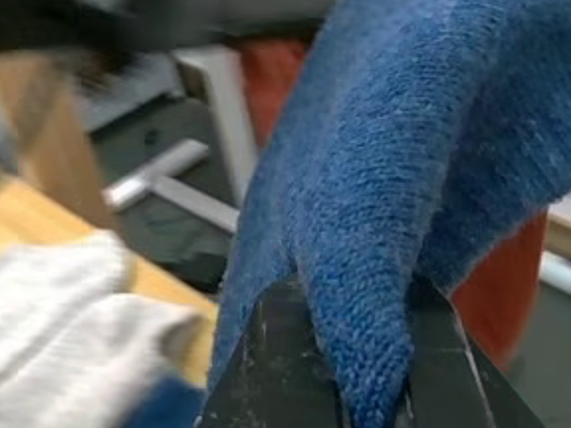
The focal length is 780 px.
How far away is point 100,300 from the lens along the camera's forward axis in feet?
1.338

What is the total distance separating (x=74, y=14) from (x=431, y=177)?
0.095m

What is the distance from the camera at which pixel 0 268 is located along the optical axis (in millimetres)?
450

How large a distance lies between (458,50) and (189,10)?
84 millimetres

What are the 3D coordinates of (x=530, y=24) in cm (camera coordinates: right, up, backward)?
(2.8, 2.1, -8.8)

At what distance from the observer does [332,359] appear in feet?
0.236

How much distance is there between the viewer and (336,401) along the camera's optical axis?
69 millimetres

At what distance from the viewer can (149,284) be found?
428 mm

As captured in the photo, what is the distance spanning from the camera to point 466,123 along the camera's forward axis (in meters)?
0.090

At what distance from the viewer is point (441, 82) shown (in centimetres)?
8.3

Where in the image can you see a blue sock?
[490,111]

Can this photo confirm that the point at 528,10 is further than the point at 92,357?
No

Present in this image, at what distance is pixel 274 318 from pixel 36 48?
104mm

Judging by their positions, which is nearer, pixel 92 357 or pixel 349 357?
pixel 349 357

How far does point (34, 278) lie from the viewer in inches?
17.28

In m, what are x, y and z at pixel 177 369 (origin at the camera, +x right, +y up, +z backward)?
(-0.050, -0.071, -0.355)

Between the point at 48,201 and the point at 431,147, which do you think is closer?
the point at 431,147
